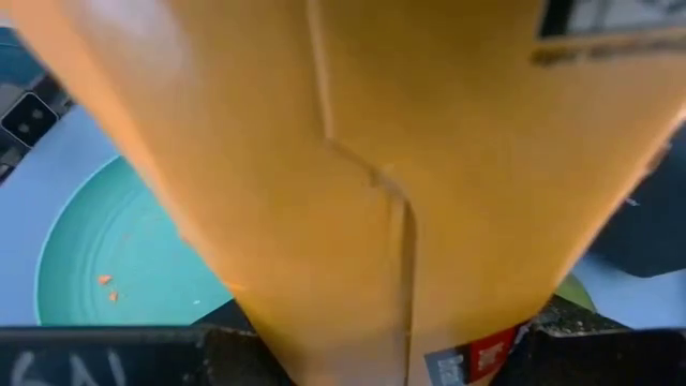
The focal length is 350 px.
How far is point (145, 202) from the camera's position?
1.081 ft

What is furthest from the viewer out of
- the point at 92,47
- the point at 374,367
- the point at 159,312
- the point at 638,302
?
the point at 638,302

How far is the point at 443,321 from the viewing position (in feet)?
0.20

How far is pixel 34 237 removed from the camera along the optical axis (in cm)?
31.4

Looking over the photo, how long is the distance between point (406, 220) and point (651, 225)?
1.205 feet

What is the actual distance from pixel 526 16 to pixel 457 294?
4.3 centimetres

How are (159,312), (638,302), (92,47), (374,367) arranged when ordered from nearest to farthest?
(92,47) → (374,367) → (159,312) → (638,302)

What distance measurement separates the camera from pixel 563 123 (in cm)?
4.7

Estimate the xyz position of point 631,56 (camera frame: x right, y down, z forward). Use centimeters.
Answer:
(3.6, -1.8, 4.3)

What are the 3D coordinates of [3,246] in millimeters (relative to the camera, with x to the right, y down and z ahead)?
(-304, 45, 307)

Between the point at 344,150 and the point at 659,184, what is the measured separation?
0.34m

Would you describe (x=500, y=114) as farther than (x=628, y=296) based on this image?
No

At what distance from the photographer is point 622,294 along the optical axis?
37.1 cm

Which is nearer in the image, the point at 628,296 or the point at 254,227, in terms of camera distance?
the point at 254,227

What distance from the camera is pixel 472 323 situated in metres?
0.06

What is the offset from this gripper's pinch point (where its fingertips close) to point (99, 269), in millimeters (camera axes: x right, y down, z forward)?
(-226, 47, 193)

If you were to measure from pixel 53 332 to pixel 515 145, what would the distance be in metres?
0.06

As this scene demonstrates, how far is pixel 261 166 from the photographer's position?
0.157 ft

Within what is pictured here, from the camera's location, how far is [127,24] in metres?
0.04

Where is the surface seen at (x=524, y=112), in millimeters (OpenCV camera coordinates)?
(24, -11, 46)

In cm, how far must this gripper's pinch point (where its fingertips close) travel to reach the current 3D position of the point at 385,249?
5.6

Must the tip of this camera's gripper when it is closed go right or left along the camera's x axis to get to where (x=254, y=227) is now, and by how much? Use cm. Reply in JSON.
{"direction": "left", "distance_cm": 2.4}

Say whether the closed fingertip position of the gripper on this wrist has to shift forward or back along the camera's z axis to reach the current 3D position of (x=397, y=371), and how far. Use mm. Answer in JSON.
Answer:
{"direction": "back", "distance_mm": 40}

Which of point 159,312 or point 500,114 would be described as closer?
point 500,114

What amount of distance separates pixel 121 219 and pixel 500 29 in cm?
36.0

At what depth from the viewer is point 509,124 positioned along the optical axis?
1.82 inches

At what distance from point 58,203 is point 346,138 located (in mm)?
394
